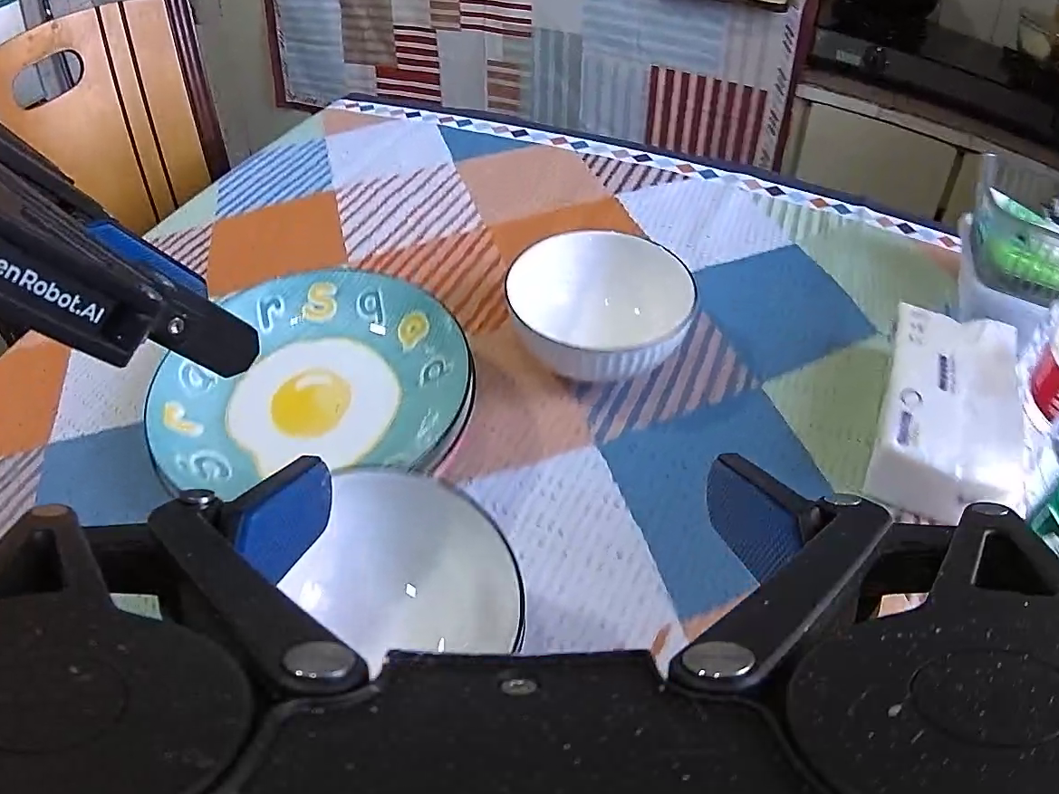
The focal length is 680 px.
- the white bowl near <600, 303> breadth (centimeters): 11.6
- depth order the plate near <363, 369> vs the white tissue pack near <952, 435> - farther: plate
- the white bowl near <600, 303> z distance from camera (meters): 0.455
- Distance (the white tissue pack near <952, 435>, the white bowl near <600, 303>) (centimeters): 24.5
